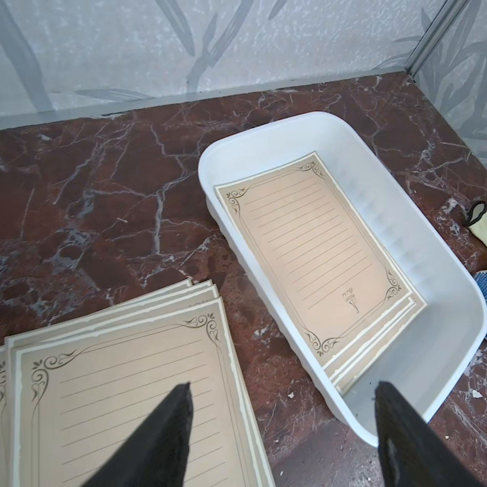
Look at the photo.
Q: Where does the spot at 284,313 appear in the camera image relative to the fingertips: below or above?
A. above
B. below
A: A. above
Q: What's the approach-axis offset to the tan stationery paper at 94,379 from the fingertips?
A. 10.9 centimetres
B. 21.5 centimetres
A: A. 10.9 centimetres
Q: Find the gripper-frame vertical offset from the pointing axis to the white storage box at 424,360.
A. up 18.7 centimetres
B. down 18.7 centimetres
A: B. down 18.7 centimetres
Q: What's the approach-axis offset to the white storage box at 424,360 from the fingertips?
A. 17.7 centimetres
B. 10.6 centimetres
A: A. 17.7 centimetres
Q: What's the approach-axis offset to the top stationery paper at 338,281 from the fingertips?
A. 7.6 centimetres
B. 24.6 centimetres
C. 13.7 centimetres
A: B. 24.6 centimetres
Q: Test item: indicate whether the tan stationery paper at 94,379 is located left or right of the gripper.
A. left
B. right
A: A. left
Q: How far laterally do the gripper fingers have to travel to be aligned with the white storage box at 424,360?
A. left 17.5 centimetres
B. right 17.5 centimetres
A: B. right 17.5 centimetres
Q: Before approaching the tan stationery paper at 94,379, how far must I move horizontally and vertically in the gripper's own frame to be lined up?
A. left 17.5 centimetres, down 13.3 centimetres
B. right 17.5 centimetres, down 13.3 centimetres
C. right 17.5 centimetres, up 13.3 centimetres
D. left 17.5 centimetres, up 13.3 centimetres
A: A. left 17.5 centimetres, down 13.3 centimetres
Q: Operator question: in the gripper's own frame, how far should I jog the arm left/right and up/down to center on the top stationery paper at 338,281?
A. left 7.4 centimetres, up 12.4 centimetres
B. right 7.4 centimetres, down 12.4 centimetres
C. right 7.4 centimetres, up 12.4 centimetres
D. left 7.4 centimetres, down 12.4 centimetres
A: B. right 7.4 centimetres, down 12.4 centimetres
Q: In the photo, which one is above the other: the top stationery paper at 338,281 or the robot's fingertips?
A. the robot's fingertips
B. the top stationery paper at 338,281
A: B. the top stationery paper at 338,281
